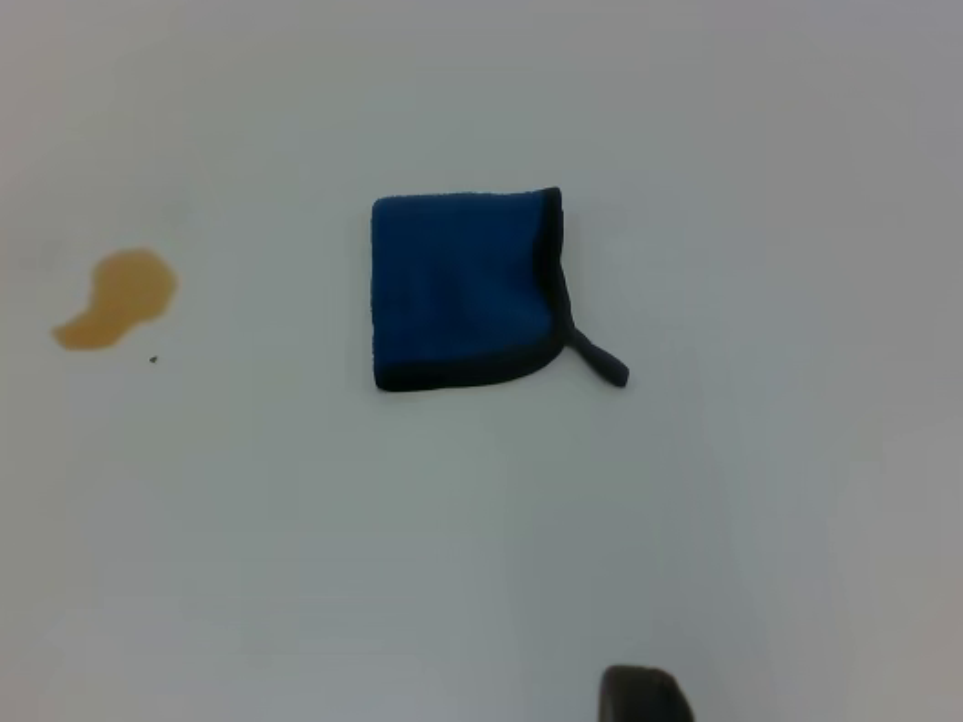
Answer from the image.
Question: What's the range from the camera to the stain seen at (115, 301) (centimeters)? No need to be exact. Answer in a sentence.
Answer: The stain seen at (115, 301) appears at a camera distance of 62 cm.

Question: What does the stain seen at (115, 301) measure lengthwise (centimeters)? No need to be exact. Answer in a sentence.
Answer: Tip to tip, the stain seen at (115, 301) measures about 8 cm.

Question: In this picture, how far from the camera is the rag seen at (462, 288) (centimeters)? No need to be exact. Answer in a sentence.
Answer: Seen from the camera, the rag seen at (462, 288) lies at a depth of 60 cm.

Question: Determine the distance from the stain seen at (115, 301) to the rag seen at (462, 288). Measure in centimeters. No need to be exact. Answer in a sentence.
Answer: The vector from the stain seen at (115, 301) to the rag seen at (462, 288) has a length of 19 cm.

